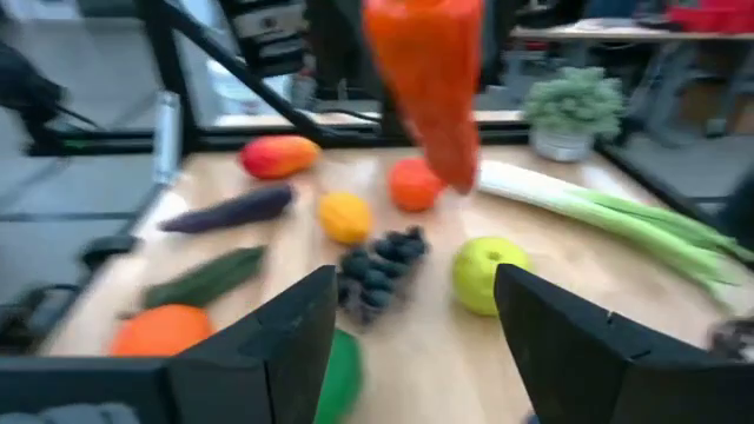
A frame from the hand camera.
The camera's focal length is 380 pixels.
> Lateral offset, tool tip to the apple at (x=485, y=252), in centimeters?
right: 8.7 centimeters
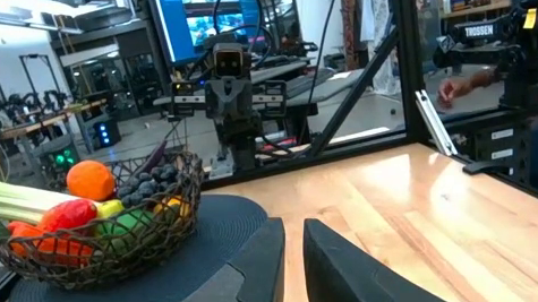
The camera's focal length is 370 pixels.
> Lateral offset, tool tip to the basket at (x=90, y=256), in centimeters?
left: 20.5 centimeters
